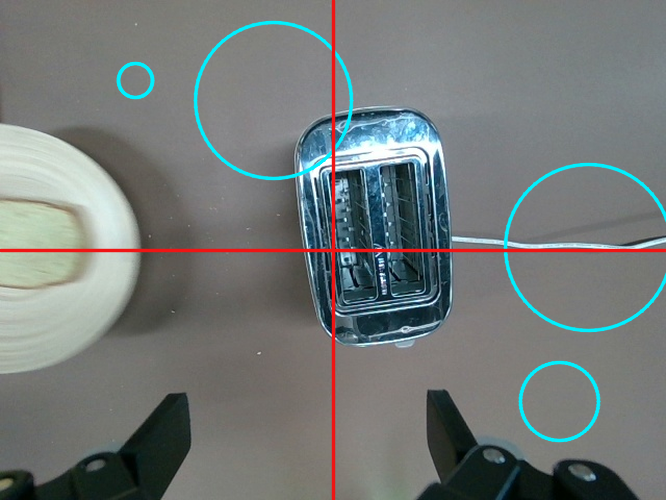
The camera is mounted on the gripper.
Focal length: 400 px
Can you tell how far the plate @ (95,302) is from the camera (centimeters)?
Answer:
58.4
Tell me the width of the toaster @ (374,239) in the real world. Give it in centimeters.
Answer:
15.6
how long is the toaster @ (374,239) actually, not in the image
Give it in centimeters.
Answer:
25.6
